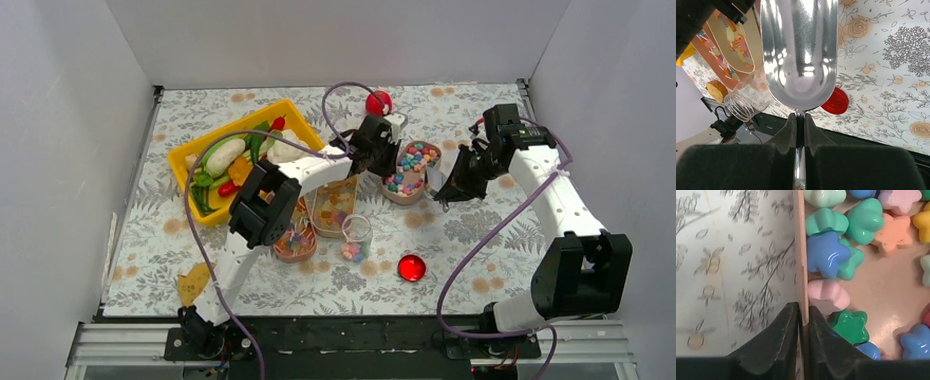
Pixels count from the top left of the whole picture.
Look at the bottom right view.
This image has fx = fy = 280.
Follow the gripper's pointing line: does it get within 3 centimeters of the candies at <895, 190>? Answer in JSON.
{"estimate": false}
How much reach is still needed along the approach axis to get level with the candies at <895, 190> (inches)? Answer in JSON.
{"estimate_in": 1.6}
